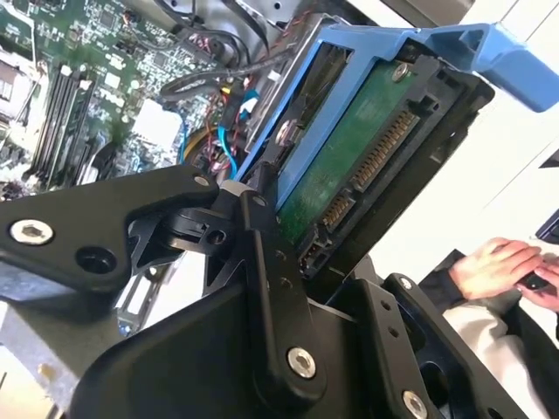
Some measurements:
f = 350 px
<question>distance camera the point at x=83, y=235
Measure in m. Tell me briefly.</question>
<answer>The depth at the point at x=83, y=235 is 0.070 metres.</answer>
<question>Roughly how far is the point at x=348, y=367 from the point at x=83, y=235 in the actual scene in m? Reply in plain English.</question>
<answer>Straight-line distance, the point at x=348, y=367 to the point at x=83, y=235: 0.065 metres.</answer>
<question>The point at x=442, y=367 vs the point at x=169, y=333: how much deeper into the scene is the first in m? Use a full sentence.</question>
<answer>The camera's distance to the point at x=442, y=367 is greater than its distance to the point at x=169, y=333 by 0.032 metres.</answer>
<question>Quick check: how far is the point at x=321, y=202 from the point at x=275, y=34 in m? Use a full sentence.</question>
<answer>The estimated distance from the point at x=275, y=34 to the point at x=321, y=202 is 0.226 metres.</answer>
